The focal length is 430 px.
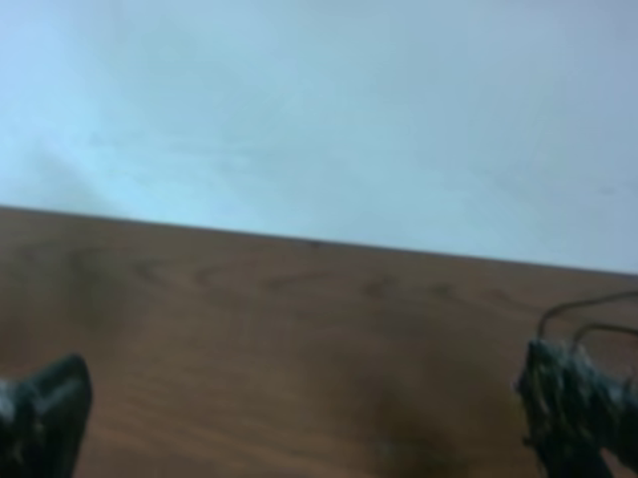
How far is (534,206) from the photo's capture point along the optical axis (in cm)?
59.3

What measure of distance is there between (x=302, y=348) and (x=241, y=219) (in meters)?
0.25

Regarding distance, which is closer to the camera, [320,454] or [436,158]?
[320,454]

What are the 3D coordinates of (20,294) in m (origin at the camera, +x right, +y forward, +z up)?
(-0.410, 0.565, -0.076)

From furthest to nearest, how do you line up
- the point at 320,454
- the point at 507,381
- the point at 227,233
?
the point at 227,233 → the point at 507,381 → the point at 320,454

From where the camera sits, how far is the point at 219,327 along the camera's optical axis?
535 mm

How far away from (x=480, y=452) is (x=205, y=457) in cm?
26.8

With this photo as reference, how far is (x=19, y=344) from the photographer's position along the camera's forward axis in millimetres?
502

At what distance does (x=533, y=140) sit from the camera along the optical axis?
1.763 ft

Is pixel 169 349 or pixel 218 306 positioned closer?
pixel 169 349

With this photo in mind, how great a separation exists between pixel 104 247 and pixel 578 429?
0.68 metres

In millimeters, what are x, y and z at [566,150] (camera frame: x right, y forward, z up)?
(301, 540, 108)

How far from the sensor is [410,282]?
60.9 centimetres

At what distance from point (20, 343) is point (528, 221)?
677mm

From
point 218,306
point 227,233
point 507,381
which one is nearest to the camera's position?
point 507,381

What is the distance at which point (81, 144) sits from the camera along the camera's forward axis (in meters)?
0.62

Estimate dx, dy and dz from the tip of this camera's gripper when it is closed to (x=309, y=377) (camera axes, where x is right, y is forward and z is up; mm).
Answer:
(-6, 390, -121)

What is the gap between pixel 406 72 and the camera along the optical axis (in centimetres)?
50.6

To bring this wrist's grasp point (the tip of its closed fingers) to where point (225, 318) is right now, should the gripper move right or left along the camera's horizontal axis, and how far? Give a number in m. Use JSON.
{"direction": "left", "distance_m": 0.115}

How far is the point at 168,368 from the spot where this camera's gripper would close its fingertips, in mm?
441

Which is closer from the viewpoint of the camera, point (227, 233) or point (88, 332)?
point (88, 332)

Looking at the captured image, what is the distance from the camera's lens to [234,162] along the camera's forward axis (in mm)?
609

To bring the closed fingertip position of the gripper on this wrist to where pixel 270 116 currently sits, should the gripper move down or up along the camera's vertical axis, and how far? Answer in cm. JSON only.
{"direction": "up", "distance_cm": 19.5}

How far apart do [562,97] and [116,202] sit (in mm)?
642

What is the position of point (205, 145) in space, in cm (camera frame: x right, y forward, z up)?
(-16.1, 59.8, 13.2)

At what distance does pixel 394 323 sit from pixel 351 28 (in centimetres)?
35.5

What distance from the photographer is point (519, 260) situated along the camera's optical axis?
65.0cm
